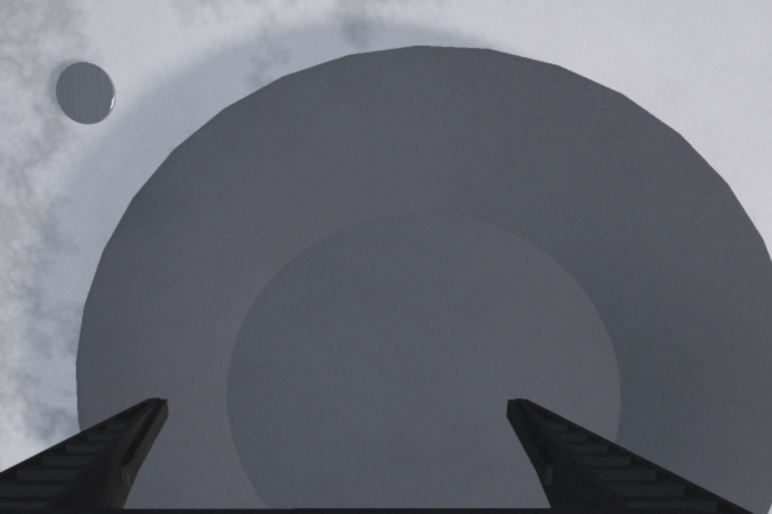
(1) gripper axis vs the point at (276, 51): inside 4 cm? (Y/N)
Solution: N
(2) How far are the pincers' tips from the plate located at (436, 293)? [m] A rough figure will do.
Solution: 0.09
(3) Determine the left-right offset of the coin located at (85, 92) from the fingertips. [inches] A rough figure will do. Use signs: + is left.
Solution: +4
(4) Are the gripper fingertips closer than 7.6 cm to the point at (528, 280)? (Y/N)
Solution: N
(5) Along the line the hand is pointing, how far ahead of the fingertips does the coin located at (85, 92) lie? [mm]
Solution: 95
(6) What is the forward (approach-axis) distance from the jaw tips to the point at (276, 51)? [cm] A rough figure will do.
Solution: 9
